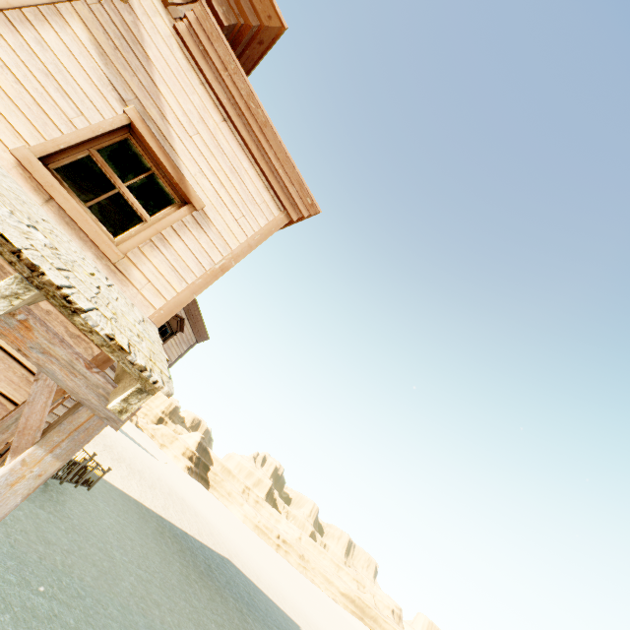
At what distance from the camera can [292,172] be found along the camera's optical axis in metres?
4.95

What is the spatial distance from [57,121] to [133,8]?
1783 millimetres

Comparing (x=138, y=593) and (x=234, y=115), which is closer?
(x=234, y=115)

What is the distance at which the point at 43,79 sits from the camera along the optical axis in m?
3.16

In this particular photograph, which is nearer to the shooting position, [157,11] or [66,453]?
[66,453]

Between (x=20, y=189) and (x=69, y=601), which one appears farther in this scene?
(x=69, y=601)

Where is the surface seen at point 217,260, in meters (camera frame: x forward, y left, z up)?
(4.27, 1.33, 0.74)

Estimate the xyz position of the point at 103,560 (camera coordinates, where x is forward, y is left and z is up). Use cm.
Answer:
(879, 589, -685)

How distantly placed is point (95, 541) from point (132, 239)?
10591 millimetres

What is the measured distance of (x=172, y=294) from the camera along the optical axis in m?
3.88

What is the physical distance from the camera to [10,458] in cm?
153

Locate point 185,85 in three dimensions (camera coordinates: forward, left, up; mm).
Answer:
(4082, 1677, 2979)

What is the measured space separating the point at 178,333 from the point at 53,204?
9.55 metres

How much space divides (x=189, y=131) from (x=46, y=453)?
13.1ft

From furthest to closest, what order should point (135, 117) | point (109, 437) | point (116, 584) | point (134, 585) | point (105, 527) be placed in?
point (109, 437) > point (105, 527) > point (134, 585) > point (116, 584) > point (135, 117)

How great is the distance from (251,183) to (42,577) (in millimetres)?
8648

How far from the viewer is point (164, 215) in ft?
12.8

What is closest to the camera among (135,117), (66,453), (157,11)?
(66,453)

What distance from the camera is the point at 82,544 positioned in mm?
8633

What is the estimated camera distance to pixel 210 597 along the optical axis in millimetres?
12906

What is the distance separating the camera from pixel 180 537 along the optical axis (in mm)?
17781

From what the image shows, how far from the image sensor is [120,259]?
3484mm

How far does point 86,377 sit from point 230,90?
4.36 meters
